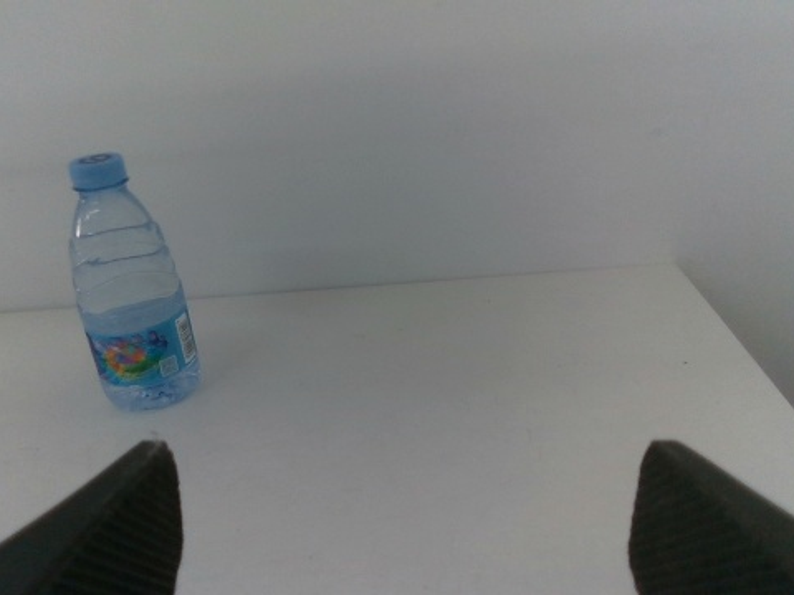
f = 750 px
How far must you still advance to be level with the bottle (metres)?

0.346 m

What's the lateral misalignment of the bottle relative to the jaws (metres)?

left: 0.158 m

